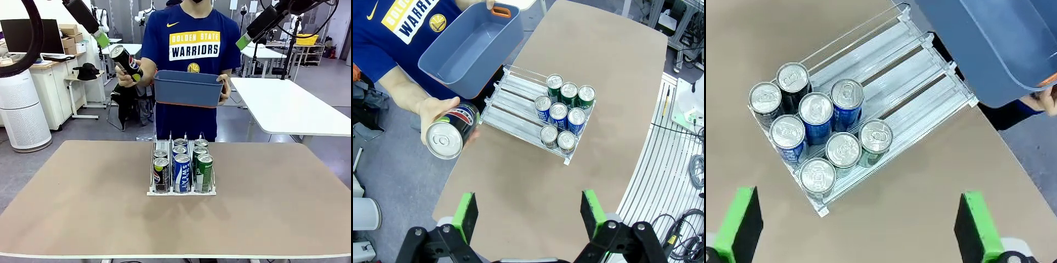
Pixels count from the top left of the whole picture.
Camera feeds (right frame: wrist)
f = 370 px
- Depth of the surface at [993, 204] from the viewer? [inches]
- about 26.9 inches
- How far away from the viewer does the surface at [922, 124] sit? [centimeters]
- about 70.0 centimeters
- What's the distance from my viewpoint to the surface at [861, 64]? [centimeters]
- about 71.3 centimeters
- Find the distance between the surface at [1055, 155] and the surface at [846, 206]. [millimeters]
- about 1452 millimeters
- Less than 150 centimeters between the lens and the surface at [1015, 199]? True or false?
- true
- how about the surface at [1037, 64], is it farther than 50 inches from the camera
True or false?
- false
